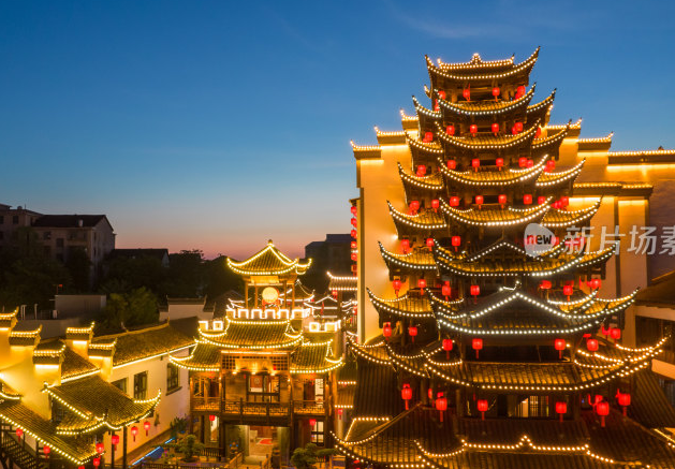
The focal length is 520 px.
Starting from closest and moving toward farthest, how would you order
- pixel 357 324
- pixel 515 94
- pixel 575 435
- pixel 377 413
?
1. pixel 575 435
2. pixel 377 413
3. pixel 515 94
4. pixel 357 324

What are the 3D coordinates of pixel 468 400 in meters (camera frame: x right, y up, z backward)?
(4.46, -5.66, -17.66)

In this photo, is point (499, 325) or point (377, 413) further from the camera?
point (377, 413)

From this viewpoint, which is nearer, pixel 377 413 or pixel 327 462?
pixel 377 413

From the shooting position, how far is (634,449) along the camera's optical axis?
16.4 metres

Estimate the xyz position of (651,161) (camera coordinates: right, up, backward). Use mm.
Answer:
(18930, 4390, -31484)

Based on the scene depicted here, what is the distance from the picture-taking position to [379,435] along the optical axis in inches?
718

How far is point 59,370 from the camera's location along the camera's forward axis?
2342 cm

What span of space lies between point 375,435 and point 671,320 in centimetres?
1795

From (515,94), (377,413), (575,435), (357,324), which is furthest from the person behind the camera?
(357,324)

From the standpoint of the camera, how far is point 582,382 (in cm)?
1642

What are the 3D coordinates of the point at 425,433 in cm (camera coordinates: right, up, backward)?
(310, -700, -1826)

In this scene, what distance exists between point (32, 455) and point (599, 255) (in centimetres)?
2529

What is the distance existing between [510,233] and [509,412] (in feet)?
22.5

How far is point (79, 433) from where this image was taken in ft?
72.2

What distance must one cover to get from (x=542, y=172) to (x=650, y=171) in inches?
577

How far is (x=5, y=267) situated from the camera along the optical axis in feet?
216

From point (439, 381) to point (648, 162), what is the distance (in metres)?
22.3

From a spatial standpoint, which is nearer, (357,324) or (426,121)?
(426,121)

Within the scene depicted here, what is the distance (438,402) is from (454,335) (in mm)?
2365

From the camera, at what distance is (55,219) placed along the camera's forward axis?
7888cm

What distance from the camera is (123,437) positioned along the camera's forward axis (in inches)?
991

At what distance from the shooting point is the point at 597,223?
29.8 m
